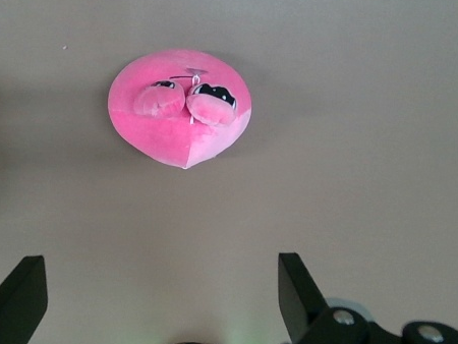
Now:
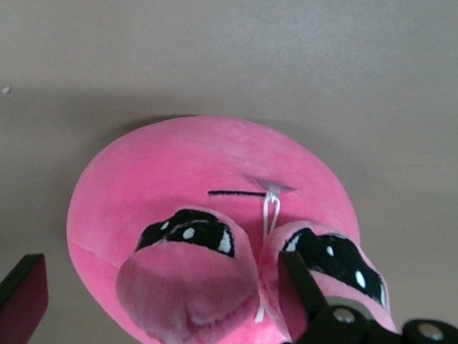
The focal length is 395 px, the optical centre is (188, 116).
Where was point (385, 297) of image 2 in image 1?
[235, 104]
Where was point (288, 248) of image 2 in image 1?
[197, 89]
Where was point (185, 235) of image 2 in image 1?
[157, 85]
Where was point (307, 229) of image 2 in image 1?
[207, 84]
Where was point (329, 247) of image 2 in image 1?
[214, 89]
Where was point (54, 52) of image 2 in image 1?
[89, 24]
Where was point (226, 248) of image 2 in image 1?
[171, 86]
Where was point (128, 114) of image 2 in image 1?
[132, 54]
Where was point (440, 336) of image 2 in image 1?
on the gripper
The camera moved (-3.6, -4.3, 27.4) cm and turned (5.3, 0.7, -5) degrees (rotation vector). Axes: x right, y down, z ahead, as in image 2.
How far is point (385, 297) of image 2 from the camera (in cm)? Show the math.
Same point in image 1: (235, 104)
Lens distortion: small
Corrected for the turn = (235, 104) rotated by (-5.3, -0.7, 5) degrees = (229, 144)
Shift in x = 229 - 385 = -156 px
Pixels from centre = 229 - 188 = 41 px
Depth = (focal length * move right - pixels from centre * move ahead) / shift = (395 * (-3.6) - 41 * 27.4) / (-156) = (-1422 - 1123.4) / (-156) = -2545.4 / (-156) = 16.3 cm
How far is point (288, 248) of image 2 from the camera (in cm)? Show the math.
Same point in image 1: (197, 89)
Lens distortion: small
Corrected for the turn = (197, 89) rotated by (-5.3, -0.7, 5) degrees = (193, 126)
Shift in y = 126 - 248 = -122 px
Pixels from centre = 126 - 116 = 10 px
Depth = (focal length * move down - pixels from centre * move ahead) / shift = (395 * (-4.3) - 10 * 27.4) / (-122) = (-1698.5 - 274) / (-122) = -1972.5 / (-122) = 16.2 cm
